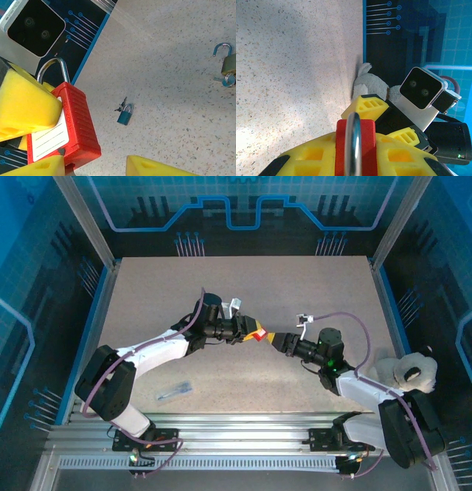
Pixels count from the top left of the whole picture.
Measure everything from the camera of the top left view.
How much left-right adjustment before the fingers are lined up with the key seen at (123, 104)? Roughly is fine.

6 centimetres to the right

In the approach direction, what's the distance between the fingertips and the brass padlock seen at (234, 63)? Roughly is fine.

16 centimetres

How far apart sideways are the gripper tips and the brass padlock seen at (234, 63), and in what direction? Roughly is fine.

17 centimetres to the right

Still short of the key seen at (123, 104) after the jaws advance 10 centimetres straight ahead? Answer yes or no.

Yes

